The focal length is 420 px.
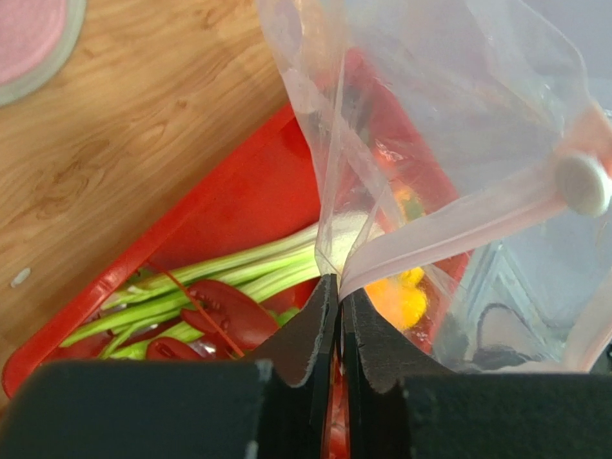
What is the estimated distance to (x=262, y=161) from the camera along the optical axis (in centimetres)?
45.4

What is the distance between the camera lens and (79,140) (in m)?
0.355

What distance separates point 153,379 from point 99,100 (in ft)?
1.287

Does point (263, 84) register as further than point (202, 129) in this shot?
Yes

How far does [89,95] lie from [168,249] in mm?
144

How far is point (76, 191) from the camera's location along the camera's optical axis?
0.347 meters

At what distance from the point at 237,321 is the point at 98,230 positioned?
0.439ft

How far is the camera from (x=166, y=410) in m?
0.032

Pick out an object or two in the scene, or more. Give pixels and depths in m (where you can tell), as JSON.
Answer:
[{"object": "tray wall", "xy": [253, 205], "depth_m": 0.439}, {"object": "zipper strip", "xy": [466, 224]}, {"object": "white slider", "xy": [592, 180]}]

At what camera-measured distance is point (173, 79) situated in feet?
1.352

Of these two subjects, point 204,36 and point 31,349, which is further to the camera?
point 204,36

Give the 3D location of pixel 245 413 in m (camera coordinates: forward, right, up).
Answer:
(0.031, -0.004, -0.014)

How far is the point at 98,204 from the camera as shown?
0.355m

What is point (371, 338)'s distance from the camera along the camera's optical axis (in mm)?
88

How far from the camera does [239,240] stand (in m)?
0.423

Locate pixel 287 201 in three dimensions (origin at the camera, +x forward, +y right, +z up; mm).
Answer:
(463, -19, 31)

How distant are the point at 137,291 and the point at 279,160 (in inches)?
8.42

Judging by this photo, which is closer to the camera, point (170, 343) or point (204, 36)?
point (170, 343)
